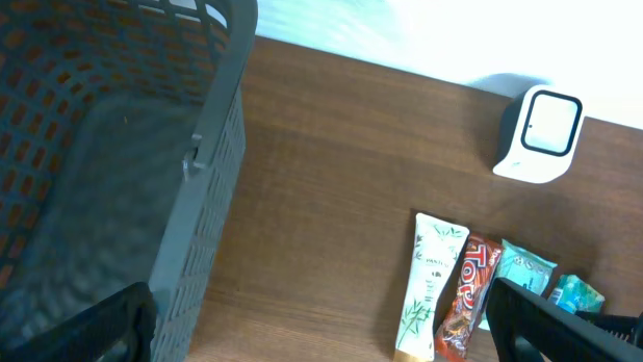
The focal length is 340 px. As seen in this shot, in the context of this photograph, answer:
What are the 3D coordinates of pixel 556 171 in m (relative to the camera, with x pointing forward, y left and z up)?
(0.481, -0.340, 0.014)

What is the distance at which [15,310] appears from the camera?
1.371 feet

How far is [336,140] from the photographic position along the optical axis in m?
0.533

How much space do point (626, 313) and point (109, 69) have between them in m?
0.809

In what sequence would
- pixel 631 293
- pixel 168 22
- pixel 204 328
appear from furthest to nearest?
pixel 631 293 > pixel 204 328 > pixel 168 22

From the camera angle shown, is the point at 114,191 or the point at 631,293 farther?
the point at 631,293

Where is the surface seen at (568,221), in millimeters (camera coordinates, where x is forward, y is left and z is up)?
(521, -388, -63)

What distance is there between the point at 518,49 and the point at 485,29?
0.203ft

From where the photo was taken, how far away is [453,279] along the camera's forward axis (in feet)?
1.608

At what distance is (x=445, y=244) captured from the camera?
0.476 meters

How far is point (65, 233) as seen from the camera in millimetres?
445

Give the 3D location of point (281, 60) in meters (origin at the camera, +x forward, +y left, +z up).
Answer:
(0.563, 0.066, 0.200)

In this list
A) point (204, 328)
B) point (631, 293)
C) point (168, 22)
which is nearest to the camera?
point (168, 22)

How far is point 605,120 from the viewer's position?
56.4 cm

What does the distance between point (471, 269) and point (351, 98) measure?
12.48 inches

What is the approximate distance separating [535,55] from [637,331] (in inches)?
14.47

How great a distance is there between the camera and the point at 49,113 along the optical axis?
0.419 metres

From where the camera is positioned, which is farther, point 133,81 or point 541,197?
point 541,197

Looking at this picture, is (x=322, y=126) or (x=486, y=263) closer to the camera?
(x=486, y=263)

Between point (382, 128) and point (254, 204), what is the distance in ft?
0.766

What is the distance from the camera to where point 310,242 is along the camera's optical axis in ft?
1.615

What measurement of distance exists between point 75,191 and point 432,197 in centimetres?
50.9

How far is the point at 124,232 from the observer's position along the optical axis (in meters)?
0.451
